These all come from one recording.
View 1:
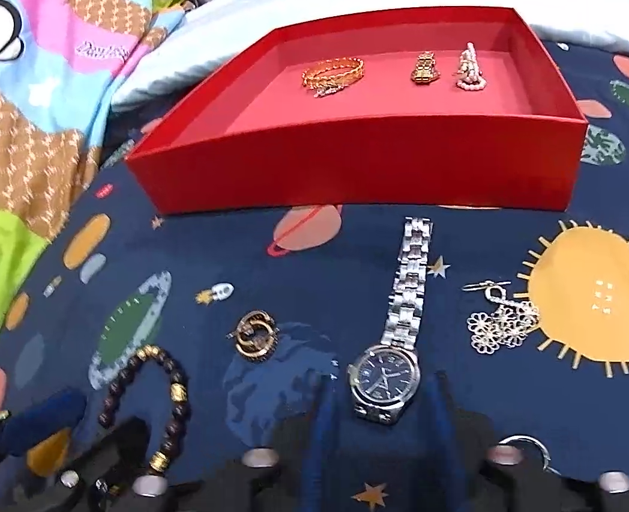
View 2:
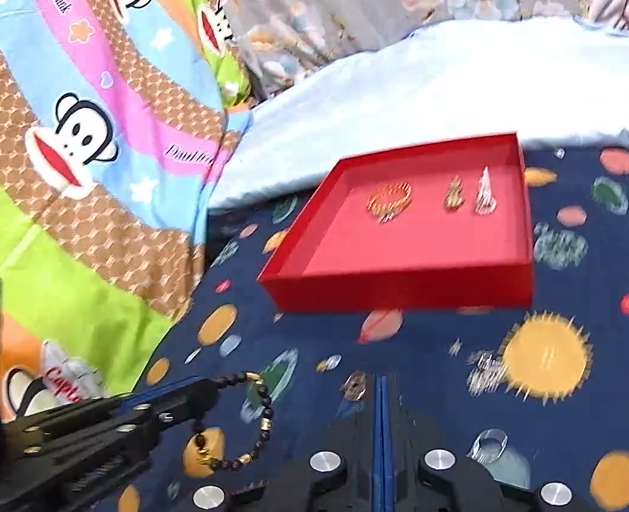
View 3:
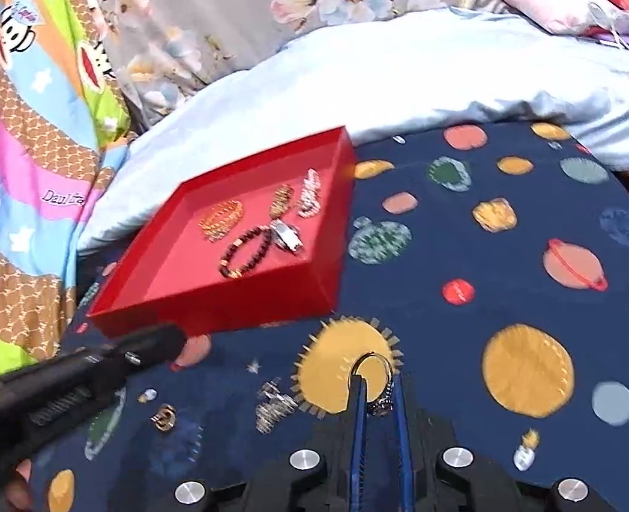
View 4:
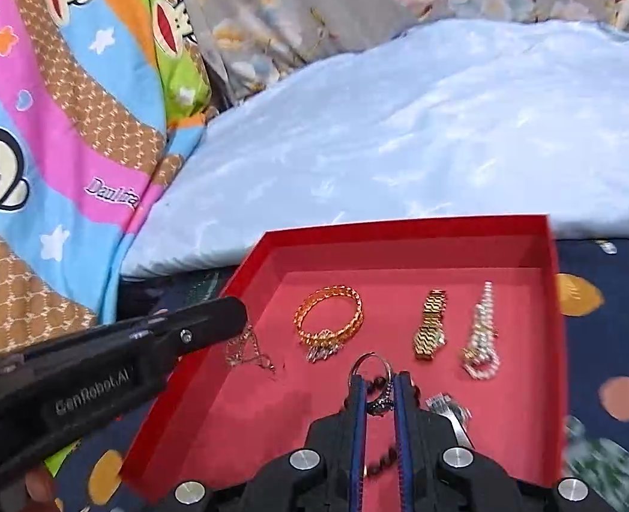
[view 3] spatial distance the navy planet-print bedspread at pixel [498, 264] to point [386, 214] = 0.12m
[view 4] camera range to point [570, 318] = 0.20m
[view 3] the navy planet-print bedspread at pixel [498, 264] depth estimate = 0.23m
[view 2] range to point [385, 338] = 0.30m
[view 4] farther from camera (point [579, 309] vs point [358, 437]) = Point [579, 309]
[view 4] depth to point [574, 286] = 0.22m
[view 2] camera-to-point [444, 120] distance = 0.52m
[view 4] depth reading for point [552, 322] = 0.18m
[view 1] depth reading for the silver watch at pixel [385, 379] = 0.12m
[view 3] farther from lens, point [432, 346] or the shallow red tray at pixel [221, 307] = The shallow red tray at pixel [221, 307]
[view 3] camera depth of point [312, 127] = 0.49m
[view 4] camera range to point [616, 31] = 0.58m
